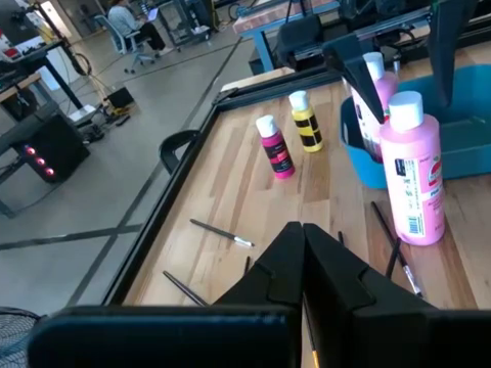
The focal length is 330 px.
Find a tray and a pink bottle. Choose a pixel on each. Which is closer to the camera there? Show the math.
Tray: pixel (483, 121), depth ≈ 45.0 cm
Pink bottle: pixel (410, 132), depth ≈ 27.1 cm
Comparison: 27.1 < 45.0
Closer to the camera: pink bottle
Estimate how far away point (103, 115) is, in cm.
414.8
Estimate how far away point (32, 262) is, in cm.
221.4
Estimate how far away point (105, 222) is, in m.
2.300
